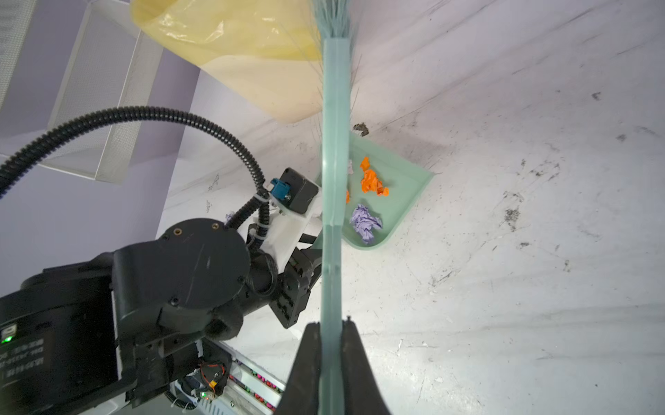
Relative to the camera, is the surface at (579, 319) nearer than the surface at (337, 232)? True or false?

false

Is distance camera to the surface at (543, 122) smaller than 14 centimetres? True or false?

false

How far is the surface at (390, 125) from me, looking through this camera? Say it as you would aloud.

forty centimetres

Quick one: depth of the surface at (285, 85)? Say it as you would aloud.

thirty-seven centimetres

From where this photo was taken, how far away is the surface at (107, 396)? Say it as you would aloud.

fifteen centimetres

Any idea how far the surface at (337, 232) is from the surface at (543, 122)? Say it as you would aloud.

thirty-seven centimetres

